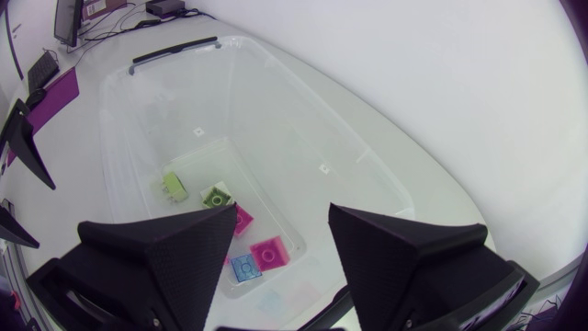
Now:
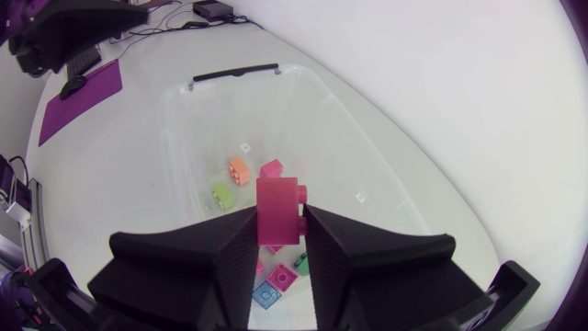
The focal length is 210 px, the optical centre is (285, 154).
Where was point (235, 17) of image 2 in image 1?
[187, 11]
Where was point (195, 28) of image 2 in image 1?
[147, 26]
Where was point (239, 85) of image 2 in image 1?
[179, 62]
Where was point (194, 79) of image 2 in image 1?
[133, 61]
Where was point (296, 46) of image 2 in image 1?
[248, 31]
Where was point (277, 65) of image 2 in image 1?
[215, 38]
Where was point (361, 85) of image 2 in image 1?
[316, 61]
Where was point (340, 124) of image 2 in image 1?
[284, 86]
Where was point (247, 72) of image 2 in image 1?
[185, 47]
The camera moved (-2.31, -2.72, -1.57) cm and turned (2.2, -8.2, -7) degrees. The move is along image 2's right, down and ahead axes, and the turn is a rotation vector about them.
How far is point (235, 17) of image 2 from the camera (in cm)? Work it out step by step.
Match in image 1: (187, 11)
Lens distortion: too large to triangulate
Depth by eye ~ 74.5 cm
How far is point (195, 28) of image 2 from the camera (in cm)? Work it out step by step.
Match in image 1: (147, 26)
Lens distortion: too large to triangulate
Depth by eye ~ 68.5 cm
